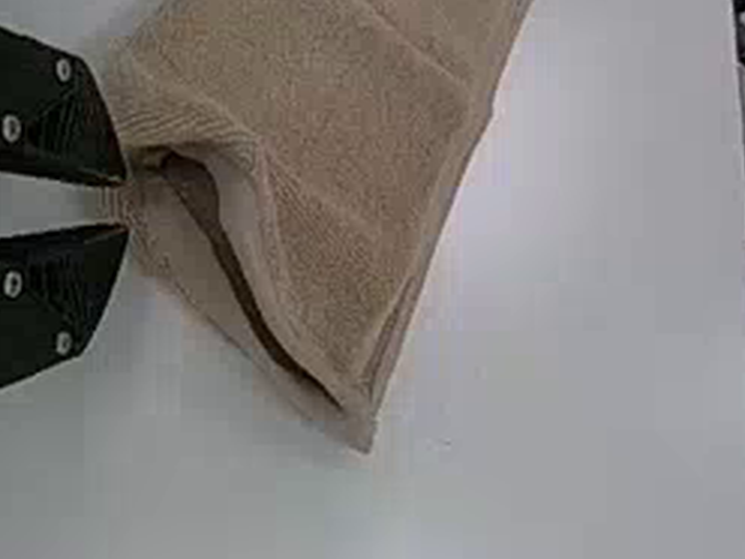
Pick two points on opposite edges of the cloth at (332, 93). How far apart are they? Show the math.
Real span ≈ 17.4 cm
Endpoints: (146, 24), (473, 146)
Apparent span = √((473 − 146)² + (146 − 24)²) = 349 px
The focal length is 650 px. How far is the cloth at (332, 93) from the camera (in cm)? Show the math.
Distance from the camera = focal length × real span ÷ apparent span = 650 × 17.4 ÷ 349 = 32.4 cm
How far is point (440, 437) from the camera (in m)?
0.289
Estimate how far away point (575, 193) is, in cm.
39.9
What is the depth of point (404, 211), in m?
0.308
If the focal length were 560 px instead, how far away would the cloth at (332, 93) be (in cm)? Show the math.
Distance from the camera = focal length × real span ÷ apparent span = 560 × 17.4 ÷ 349 = 27.9 cm
